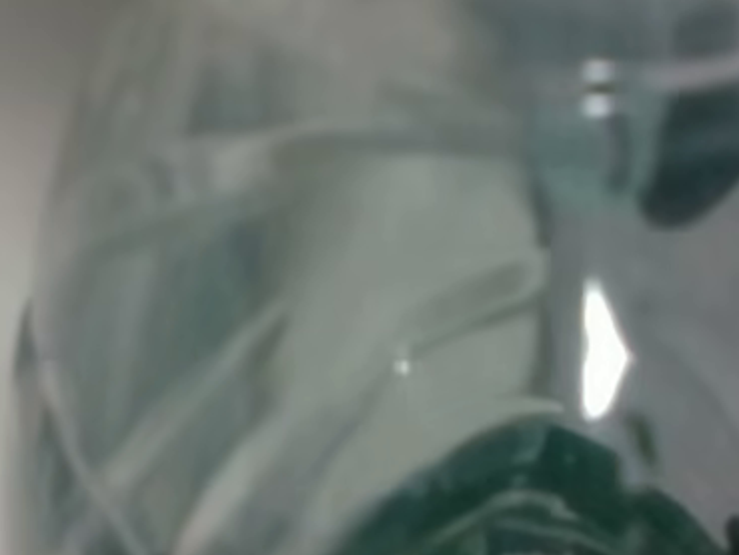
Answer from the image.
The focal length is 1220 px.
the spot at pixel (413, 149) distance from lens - 29.0 cm
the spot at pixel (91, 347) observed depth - 25.3 cm
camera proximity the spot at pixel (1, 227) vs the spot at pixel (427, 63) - the spot at pixel (1, 227)
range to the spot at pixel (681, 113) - 30.0 cm
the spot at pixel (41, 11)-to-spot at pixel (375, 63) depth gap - 5.4 cm
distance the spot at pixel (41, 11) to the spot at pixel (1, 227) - 4.2 cm
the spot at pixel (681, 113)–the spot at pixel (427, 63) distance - 6.4 cm
